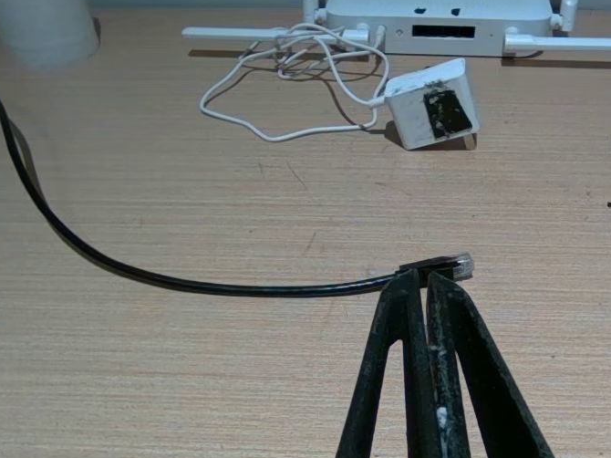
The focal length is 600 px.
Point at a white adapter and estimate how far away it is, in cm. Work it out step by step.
Location: (429, 93)
Opposite edges: (393, 119), (473, 100)
Size in the image = √((473 − 393)² + (119 − 100)²) = 82 px
True size ≈ 5.9 cm
Depth = focal length × true size ÷ size in the image = 600 × 5.9 ÷ 82 = 43.2 cm
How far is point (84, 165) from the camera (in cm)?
45.2
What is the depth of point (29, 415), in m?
0.29
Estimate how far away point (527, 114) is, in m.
0.50
